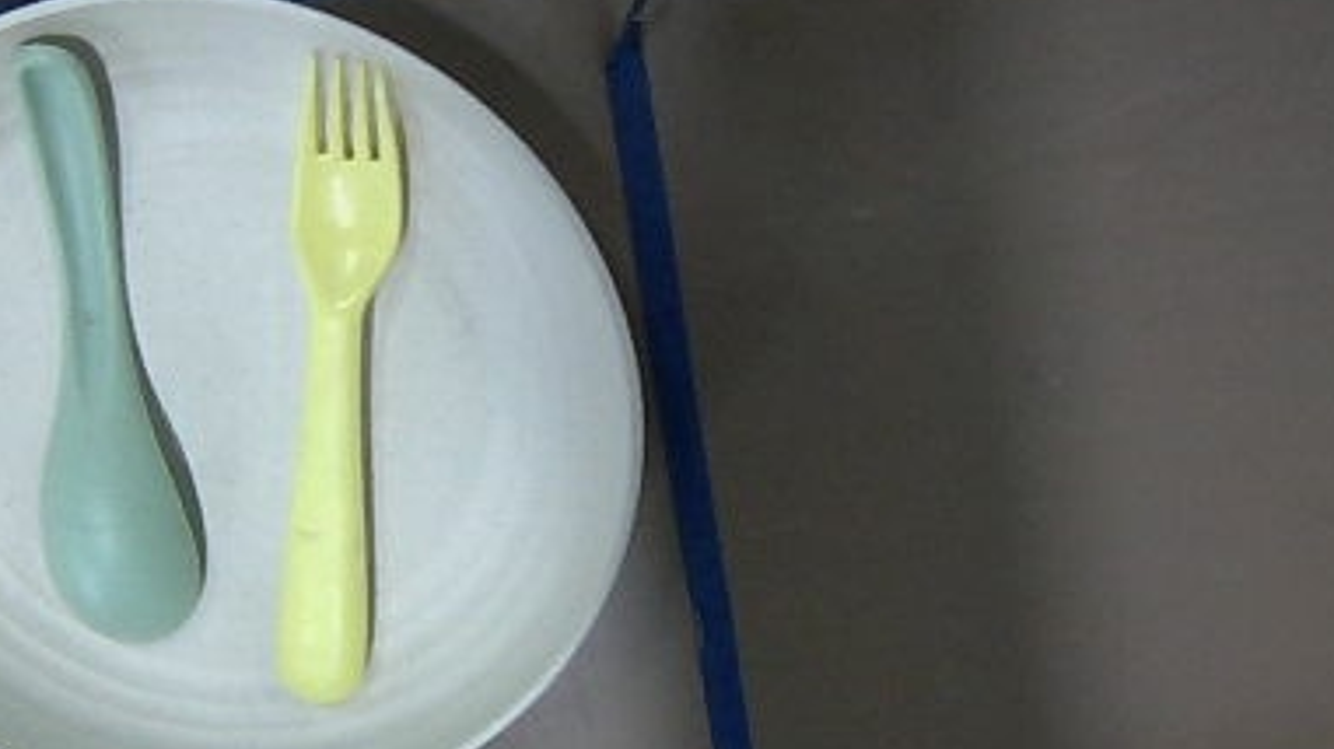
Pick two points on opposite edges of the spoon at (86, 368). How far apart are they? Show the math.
Physical span ≈ 14.9 cm
Edges: (22, 48), (140, 638)
Span in pixels = √((140 - 22)² + (638 - 48)²) = 602 px
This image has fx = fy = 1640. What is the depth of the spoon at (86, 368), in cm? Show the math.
Distance = focal length · physical span / span in pixels = 1640 · 14.9 / 602 = 40.6 cm
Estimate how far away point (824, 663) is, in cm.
43.3
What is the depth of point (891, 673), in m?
0.434
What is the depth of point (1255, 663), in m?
0.437
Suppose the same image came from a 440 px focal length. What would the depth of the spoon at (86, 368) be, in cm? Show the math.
Distance = focal length · physical span / span in pixels = 440 · 14.9 / 602 = 10.9 cm
